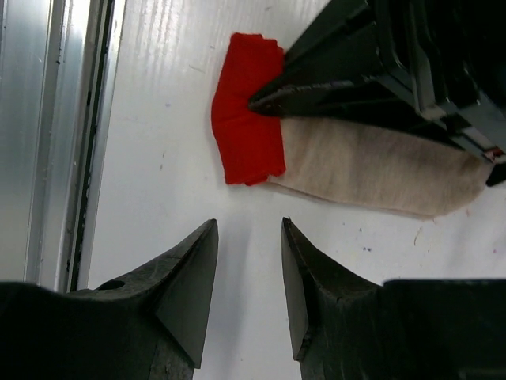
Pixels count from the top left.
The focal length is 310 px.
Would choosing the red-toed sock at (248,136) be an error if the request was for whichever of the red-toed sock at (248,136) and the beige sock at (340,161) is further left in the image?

no

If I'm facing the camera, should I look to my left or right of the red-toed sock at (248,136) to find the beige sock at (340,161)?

left

